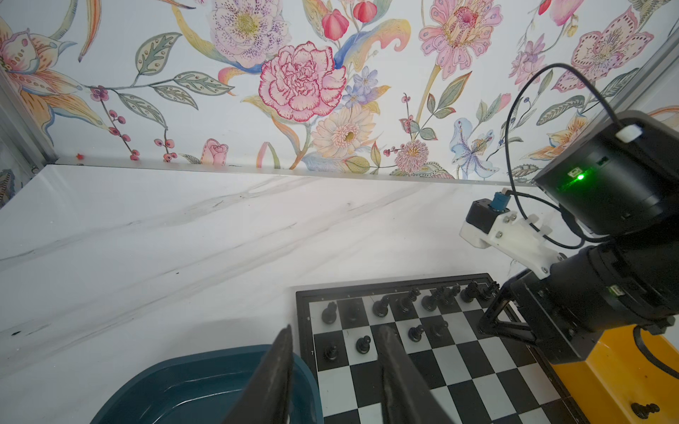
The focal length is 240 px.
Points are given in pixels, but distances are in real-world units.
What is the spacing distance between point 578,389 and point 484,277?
0.488ft

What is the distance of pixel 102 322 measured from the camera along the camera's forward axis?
0.261m

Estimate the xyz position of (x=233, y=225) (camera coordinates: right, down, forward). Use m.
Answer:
(-0.166, 0.029, 0.386)

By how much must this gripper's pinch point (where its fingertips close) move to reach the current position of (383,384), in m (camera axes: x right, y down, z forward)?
(0.018, 0.010, -0.007)

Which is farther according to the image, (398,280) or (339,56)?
(339,56)

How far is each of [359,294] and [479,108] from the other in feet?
1.630

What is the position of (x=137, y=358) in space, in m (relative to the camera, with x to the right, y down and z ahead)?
(-0.206, 0.148, 0.246)

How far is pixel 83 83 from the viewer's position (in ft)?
1.229

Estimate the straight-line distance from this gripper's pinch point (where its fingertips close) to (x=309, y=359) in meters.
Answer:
0.197

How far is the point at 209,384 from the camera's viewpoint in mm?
230

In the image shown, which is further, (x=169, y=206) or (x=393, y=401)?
(x=169, y=206)

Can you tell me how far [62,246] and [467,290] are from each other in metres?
0.557

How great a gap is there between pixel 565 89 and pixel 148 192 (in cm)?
89.3

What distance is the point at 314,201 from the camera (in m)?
0.463

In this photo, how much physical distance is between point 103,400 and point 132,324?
6.5 cm

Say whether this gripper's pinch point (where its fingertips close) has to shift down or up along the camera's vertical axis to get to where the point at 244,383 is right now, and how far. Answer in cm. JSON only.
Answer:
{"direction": "down", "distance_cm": 11.7}

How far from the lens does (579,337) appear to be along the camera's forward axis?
0.198m

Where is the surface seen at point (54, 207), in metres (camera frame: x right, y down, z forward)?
(-0.407, 0.003, 0.344)

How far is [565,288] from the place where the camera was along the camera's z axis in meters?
0.207

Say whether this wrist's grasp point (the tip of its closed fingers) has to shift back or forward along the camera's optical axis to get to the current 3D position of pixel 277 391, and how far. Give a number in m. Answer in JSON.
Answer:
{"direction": "back", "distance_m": 0.022}

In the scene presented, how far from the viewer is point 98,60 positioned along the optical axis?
36.1cm

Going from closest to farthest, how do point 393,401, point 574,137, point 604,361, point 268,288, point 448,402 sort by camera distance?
point 393,401
point 448,402
point 268,288
point 604,361
point 574,137

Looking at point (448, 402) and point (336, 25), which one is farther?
point (336, 25)

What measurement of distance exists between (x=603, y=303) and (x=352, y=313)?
0.228 metres

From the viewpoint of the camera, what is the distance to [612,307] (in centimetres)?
18.3

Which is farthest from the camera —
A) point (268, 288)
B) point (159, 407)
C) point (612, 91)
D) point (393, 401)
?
point (612, 91)

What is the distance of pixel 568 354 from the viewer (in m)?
0.192
